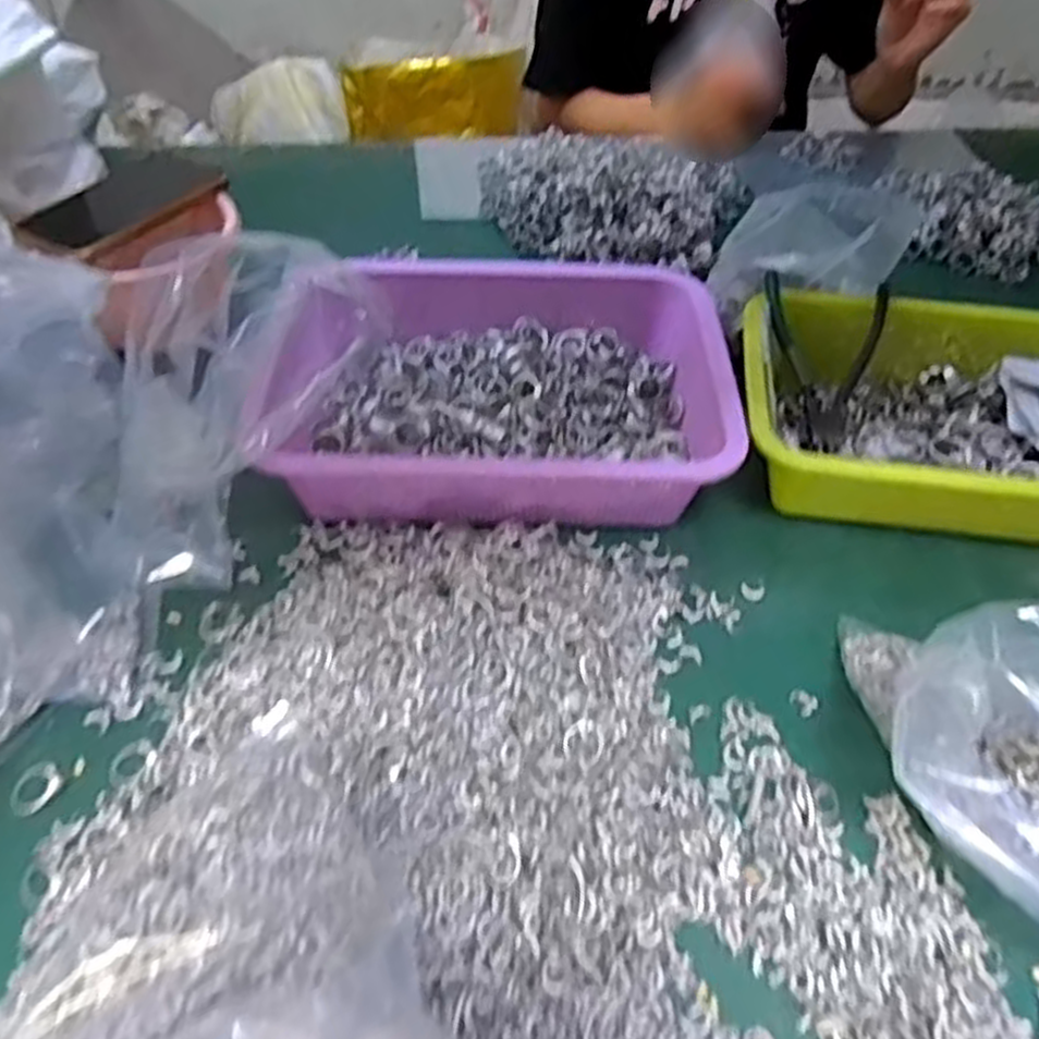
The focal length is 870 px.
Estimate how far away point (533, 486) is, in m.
0.56
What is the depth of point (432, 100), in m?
1.39
